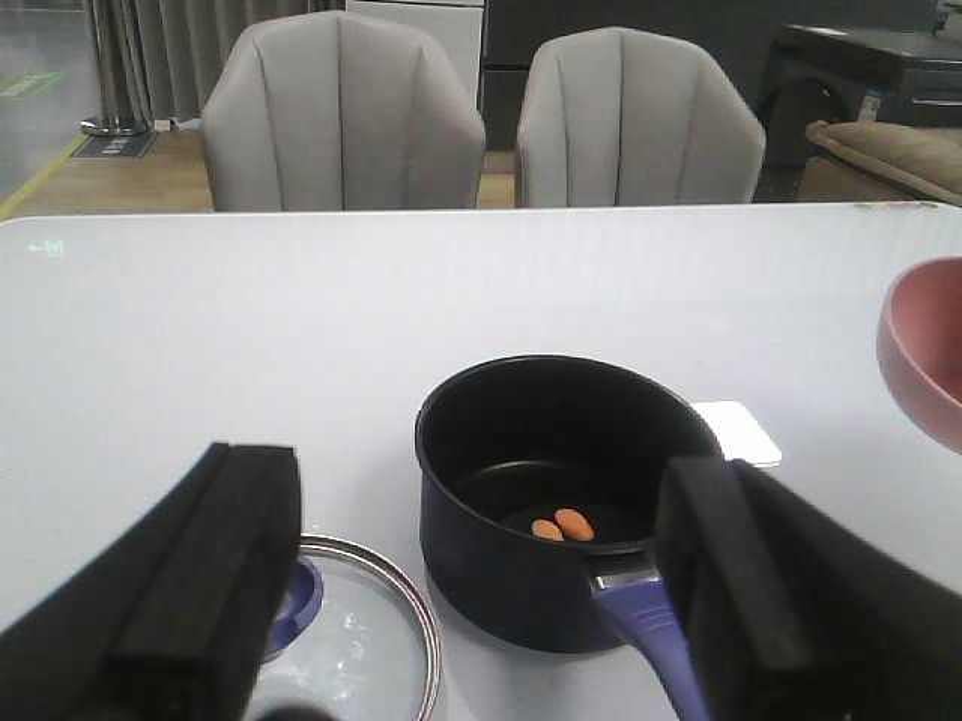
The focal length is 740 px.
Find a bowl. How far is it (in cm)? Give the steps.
Pixel: (920, 326)
Edges: (919, 265), (919, 427)
Apparent span = 427 - 265 = 162 px
Real span: about 9.2 cm
Distance from the camera = focal length * real span / apparent span = 740 * 9.2 / 162 = 42.0 cm
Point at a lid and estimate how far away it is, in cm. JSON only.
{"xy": [366, 661], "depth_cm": 38.0}
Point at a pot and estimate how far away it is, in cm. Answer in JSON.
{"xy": [526, 436], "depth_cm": 49.8}
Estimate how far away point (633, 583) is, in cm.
33.3
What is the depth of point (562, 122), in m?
1.354
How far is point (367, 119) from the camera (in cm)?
133.1
